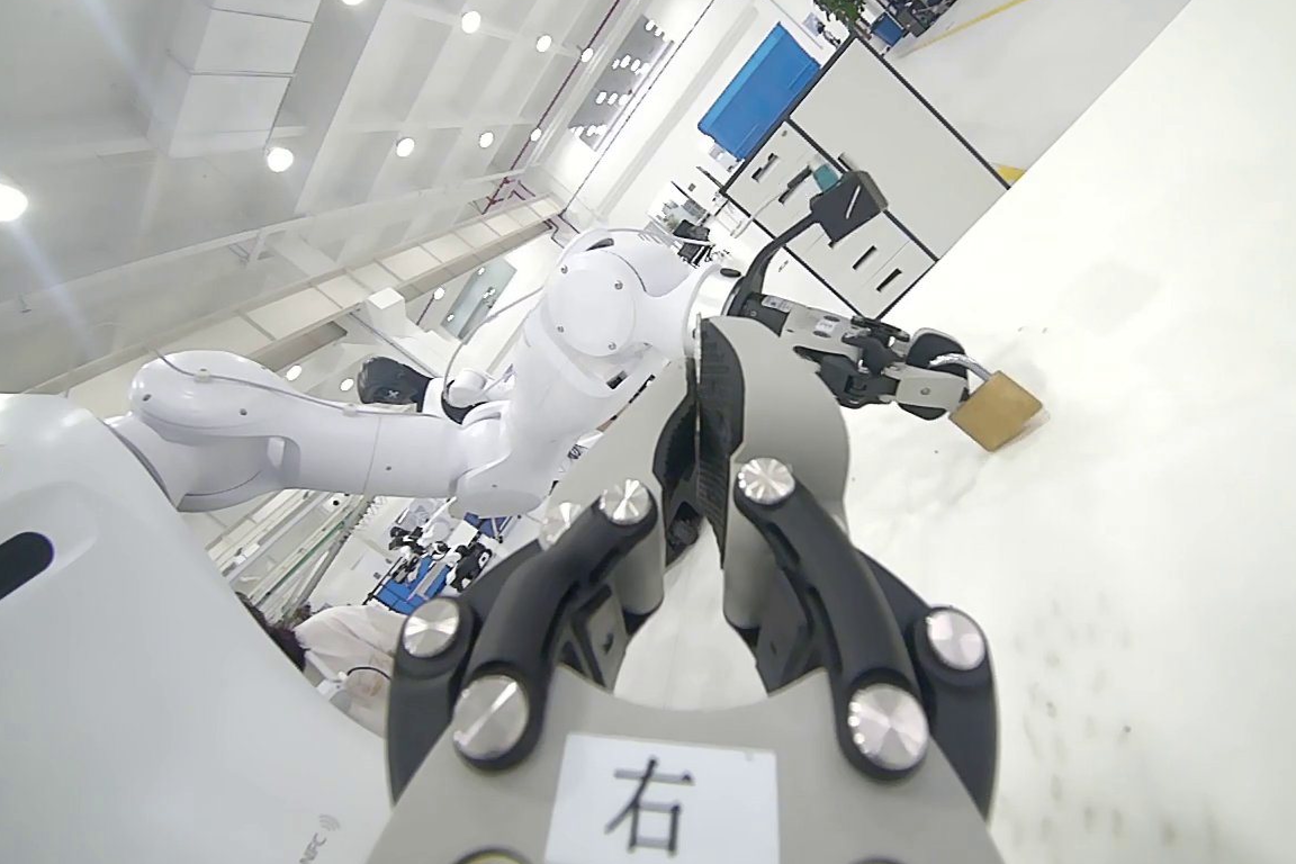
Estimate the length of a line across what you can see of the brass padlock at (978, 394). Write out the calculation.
Real span: about 4.0 cm
Edges: (955, 423), (998, 372)
Apparent span = sqrt((998 - 955)^2 + (423 - 372)^2) = 67 px
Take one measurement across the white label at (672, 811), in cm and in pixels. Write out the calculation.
Real span: about 2.2 cm
Edges: (554, 801), (777, 821)
Apparent span = sqrt((777 - 554)^2 + (821 - 801)^2) = 224 px
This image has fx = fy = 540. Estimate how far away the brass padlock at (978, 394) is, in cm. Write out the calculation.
Distance = focal length * real span / apparent span = 540 * 4.0 / 67 = 32.2 cm
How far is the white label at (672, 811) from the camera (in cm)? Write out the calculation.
Distance = focal length * real span / apparent span = 540 * 2.2 / 224 = 5.3 cm
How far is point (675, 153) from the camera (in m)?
6.021
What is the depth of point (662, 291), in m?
0.382
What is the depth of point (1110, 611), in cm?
21.1
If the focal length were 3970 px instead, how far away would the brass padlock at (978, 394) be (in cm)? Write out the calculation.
Distance = focal length * real span / apparent span = 3970 * 4.0 / 67 = 237.0 cm
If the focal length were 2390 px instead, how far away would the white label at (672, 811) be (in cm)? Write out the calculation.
Distance = focal length * real span / apparent span = 2390 * 2.2 / 224 = 23.5 cm
